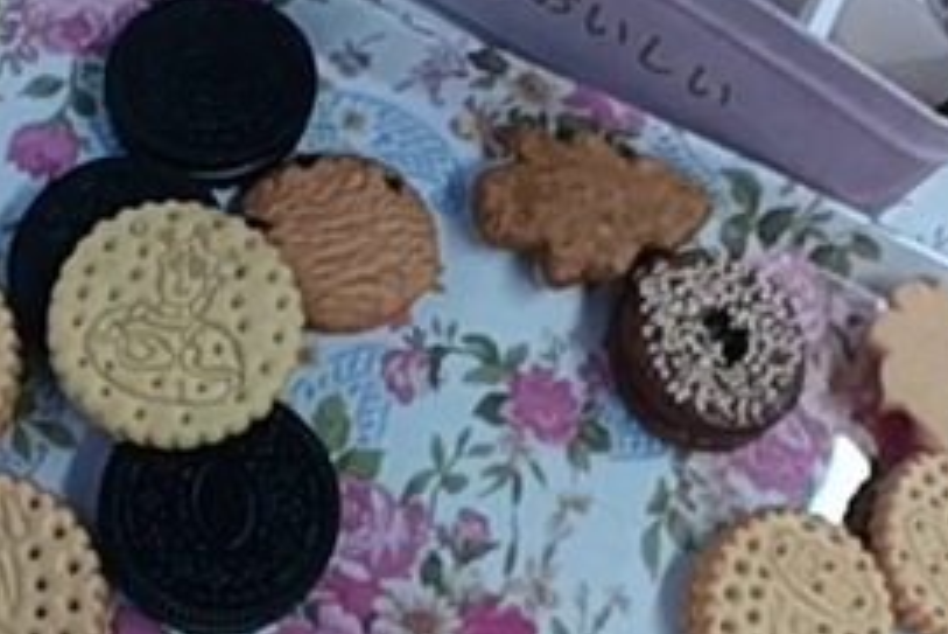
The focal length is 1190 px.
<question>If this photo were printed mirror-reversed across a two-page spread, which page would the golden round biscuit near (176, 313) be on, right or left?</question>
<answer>right</answer>
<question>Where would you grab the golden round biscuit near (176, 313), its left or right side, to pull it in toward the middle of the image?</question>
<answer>right</answer>
